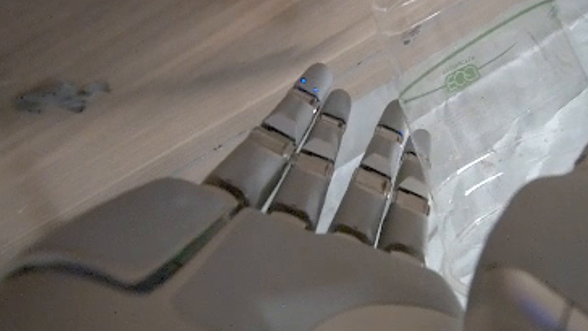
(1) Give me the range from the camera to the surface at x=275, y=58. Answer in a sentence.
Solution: The surface at x=275, y=58 sits about 186 mm away.
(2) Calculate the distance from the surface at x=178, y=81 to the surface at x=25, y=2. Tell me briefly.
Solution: approx 73 mm
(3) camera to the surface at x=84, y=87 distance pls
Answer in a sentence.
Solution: It's 124 mm away.
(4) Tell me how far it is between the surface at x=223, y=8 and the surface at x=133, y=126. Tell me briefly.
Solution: Looks like 85 mm.
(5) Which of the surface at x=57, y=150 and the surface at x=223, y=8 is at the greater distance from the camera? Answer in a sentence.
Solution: That's the surface at x=57, y=150.
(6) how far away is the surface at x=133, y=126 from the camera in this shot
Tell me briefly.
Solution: Around 180 mm.
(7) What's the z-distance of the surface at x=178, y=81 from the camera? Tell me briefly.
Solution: Around 154 mm.
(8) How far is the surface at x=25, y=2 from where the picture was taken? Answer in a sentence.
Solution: Its depth is about 82 mm.
